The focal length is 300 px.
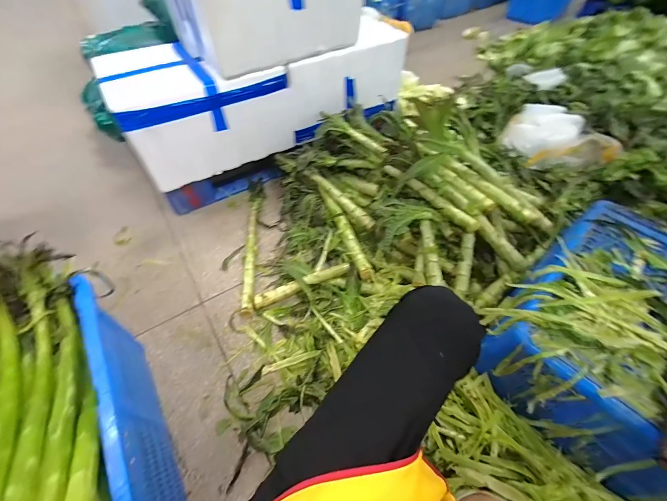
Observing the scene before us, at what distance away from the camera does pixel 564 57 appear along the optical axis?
72.09 inches

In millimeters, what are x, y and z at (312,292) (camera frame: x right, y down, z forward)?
(-72, 147, 1036)

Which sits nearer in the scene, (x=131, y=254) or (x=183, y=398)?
(x=183, y=398)

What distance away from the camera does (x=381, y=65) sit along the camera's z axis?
1.312 metres

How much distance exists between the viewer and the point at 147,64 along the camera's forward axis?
1.101 meters

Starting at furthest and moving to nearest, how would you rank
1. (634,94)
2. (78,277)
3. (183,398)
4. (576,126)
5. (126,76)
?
(634,94), (576,126), (126,76), (183,398), (78,277)

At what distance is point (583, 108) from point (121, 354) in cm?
195.3

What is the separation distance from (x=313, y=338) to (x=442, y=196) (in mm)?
609

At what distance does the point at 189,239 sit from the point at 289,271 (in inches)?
16.55

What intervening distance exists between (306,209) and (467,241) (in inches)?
23.96

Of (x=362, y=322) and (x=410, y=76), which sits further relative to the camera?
(x=410, y=76)

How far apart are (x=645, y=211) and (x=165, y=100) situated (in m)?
1.802

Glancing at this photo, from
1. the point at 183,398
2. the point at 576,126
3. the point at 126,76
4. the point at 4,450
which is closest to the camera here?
the point at 4,450

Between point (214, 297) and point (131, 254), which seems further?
point (131, 254)

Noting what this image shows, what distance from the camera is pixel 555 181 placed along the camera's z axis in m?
1.235

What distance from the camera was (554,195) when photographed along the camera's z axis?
1.230m

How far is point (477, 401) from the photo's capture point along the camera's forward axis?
719 mm

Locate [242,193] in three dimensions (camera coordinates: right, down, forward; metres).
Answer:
(-0.424, -0.265, 1.391)

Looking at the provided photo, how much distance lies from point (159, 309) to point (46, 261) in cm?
40.9

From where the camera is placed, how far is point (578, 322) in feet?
2.045

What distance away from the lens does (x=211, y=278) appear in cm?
106.9

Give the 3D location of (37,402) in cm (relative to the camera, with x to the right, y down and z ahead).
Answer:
(-53.7, 27.5, 54.2)

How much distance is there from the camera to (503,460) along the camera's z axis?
26.15 inches
